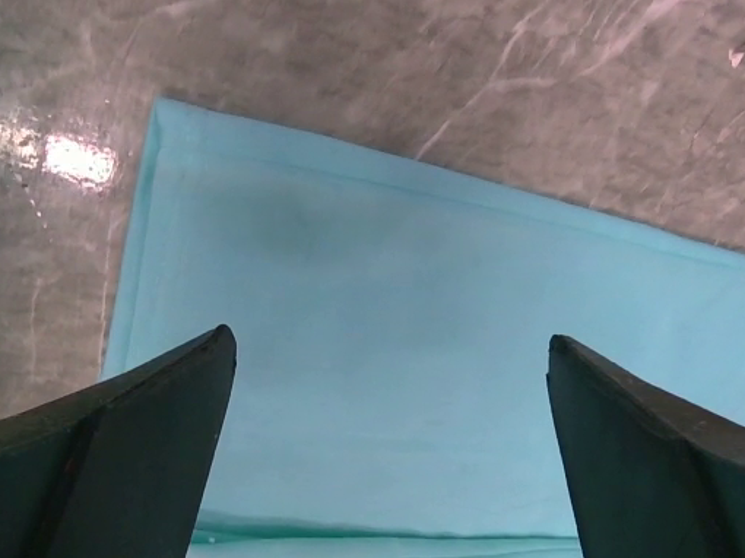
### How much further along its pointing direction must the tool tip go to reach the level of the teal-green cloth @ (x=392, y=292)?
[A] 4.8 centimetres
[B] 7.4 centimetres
B

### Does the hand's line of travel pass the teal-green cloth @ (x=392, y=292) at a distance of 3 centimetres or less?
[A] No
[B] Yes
A

